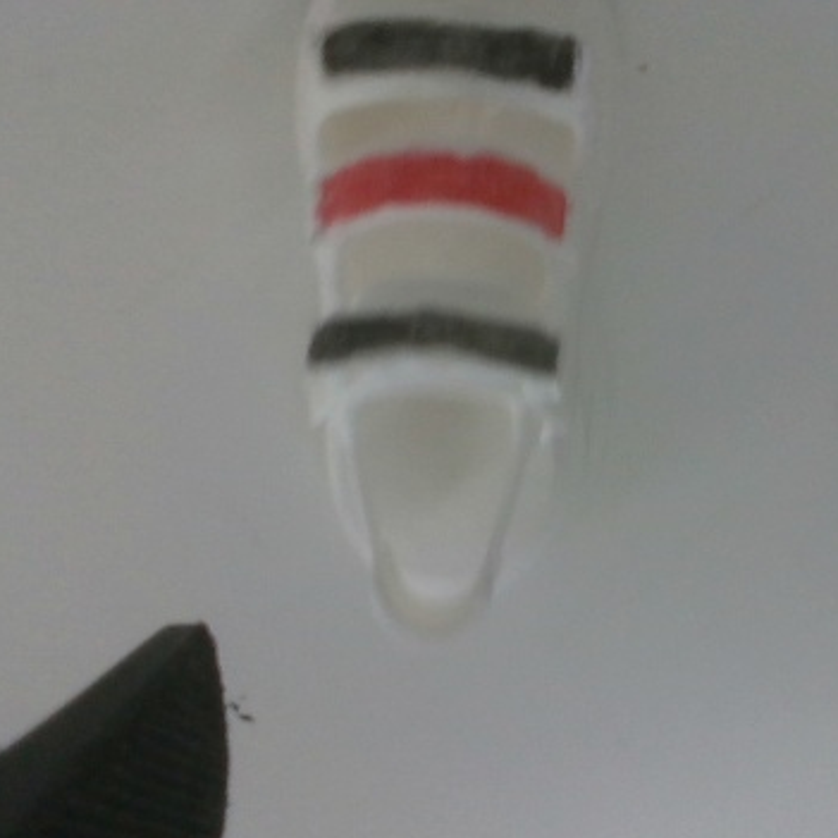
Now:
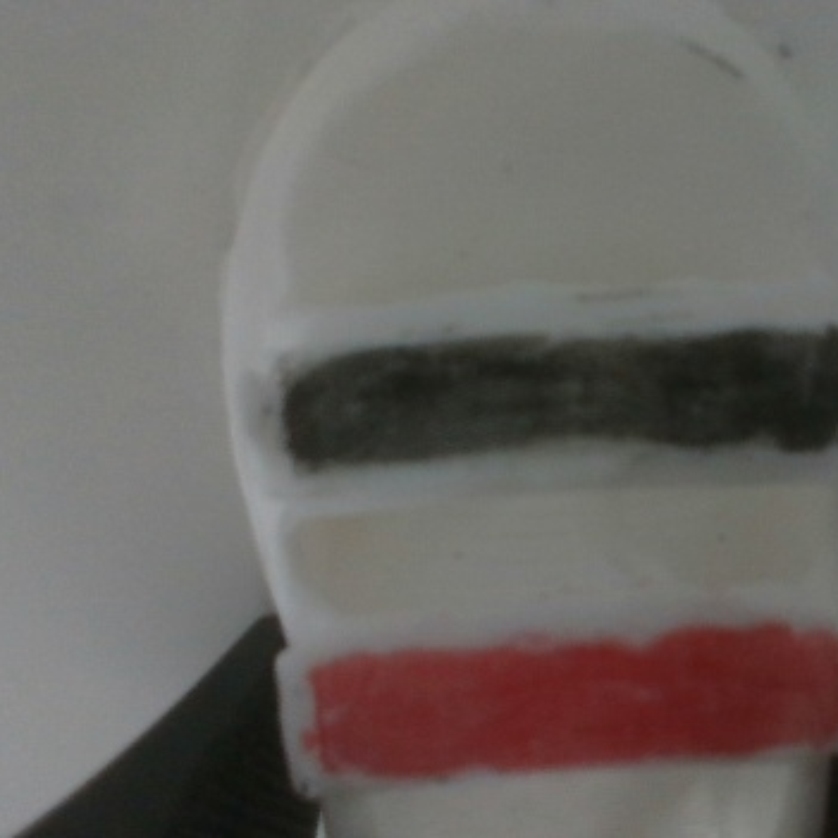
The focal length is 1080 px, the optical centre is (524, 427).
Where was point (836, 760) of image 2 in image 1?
on the gripper
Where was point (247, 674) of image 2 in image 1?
on the gripper
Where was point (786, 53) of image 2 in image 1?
out of view
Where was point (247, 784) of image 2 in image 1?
on the gripper
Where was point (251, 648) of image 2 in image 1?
on the gripper
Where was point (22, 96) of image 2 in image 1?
out of view
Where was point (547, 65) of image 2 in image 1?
out of view
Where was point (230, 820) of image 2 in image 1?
on the gripper
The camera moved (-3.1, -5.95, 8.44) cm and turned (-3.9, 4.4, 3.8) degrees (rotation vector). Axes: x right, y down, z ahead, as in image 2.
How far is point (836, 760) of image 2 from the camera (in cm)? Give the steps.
Match in image 1: it moves with the camera, so can't triangulate
Estimated depth: about 10.3 cm
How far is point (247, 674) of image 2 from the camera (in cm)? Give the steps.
Match in image 1: it moves with the camera, so can't triangulate
Estimated depth: about 10.4 cm
